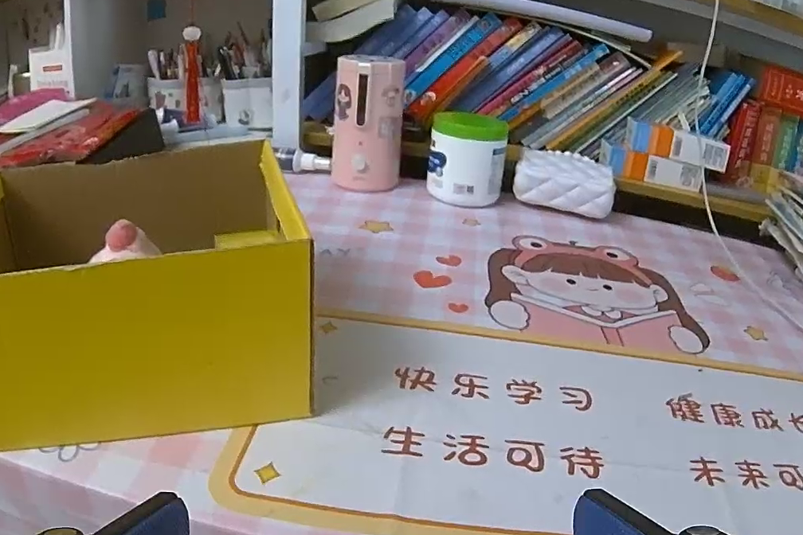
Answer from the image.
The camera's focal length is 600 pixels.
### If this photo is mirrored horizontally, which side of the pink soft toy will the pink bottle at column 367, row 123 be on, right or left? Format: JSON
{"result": "left"}

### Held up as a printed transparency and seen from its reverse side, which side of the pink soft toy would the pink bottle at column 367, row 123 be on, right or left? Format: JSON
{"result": "left"}

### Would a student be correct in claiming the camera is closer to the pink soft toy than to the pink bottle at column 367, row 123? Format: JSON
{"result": "yes"}

